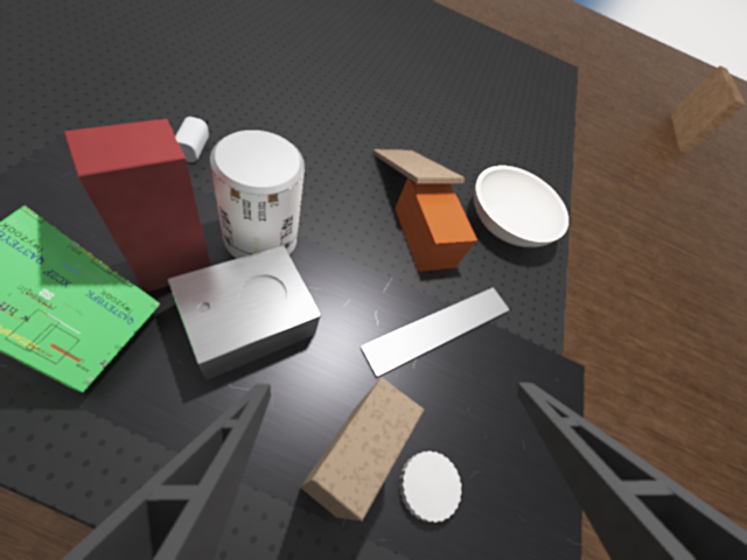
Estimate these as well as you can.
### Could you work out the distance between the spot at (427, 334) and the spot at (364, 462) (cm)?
17.7

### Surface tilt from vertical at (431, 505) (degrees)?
90

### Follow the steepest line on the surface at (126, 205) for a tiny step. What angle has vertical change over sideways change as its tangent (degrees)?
90

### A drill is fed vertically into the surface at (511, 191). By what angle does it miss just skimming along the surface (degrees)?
45

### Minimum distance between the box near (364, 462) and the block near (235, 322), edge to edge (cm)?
7.7

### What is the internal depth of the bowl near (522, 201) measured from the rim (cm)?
3.8

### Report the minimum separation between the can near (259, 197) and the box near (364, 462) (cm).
16.3

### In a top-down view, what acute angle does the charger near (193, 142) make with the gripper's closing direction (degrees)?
86

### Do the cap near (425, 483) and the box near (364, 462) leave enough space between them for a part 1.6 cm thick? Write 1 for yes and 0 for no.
1

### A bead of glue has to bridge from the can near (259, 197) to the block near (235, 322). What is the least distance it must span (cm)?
0.6

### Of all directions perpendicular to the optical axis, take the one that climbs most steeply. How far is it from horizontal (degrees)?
35

